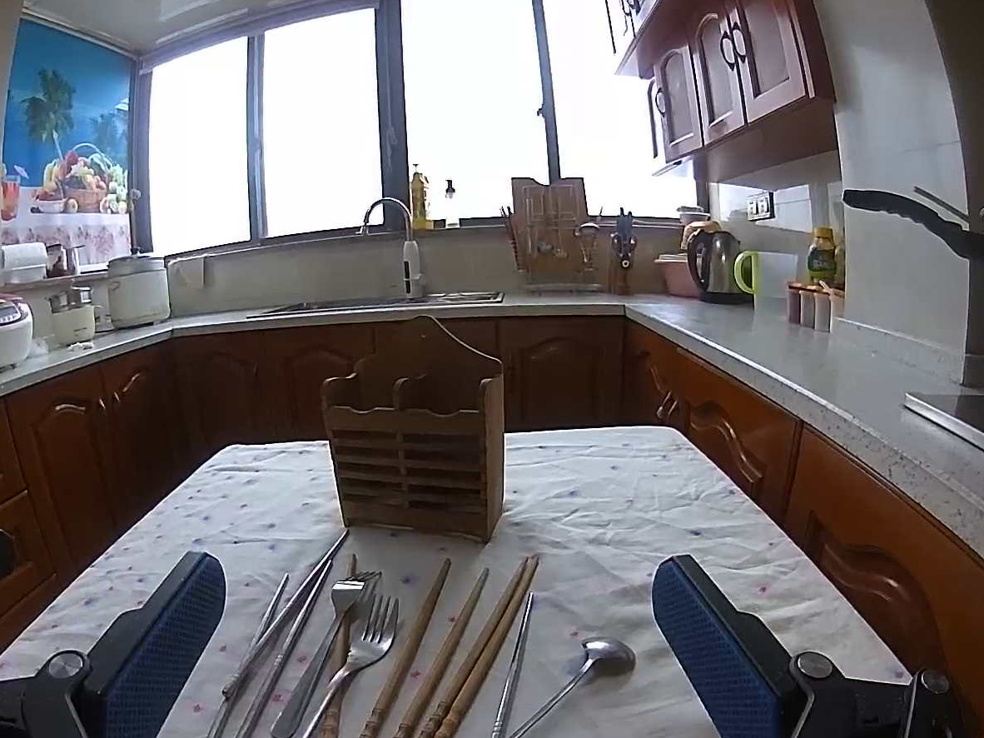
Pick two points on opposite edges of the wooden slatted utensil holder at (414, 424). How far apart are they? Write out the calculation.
Actual size ≈ 18.8 cm
Opposite edges: (412, 319), (412, 528)
Apparent size = 528 − 319 = 209 px
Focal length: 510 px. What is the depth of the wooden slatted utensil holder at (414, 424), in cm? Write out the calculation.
Depth = focal length × actual size ÷ apparent size = 510 × 18.8 ÷ 209 = 45.9 cm
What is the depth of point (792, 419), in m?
0.475
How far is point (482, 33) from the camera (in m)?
1.765
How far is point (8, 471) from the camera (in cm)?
87.1
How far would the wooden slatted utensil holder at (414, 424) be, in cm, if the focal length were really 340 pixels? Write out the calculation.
Depth = focal length × actual size ÷ apparent size = 340 × 18.8 ÷ 209 = 30.6 cm
